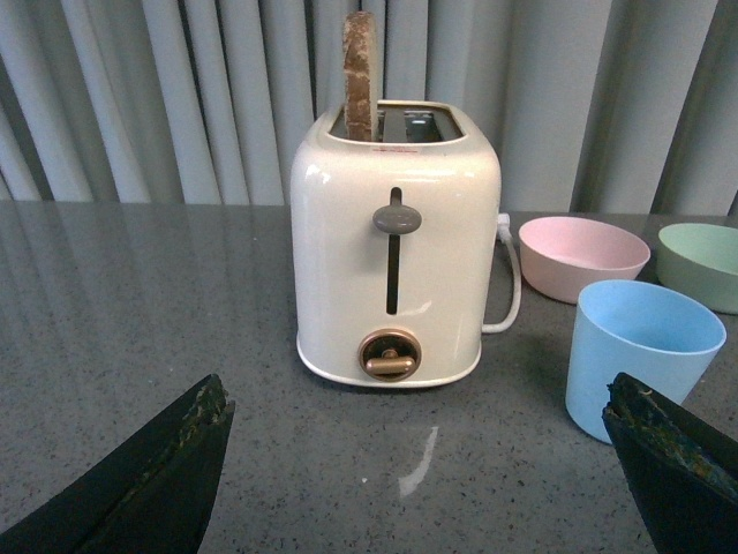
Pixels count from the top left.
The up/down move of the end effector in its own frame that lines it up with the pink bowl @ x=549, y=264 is 11.7 cm down.
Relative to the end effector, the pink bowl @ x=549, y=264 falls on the right.
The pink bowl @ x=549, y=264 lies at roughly 40.1 cm from the camera.
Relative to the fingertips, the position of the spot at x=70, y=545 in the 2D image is lower.
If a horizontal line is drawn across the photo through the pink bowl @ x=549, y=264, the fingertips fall below it.
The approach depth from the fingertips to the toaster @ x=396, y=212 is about 13.6 cm.
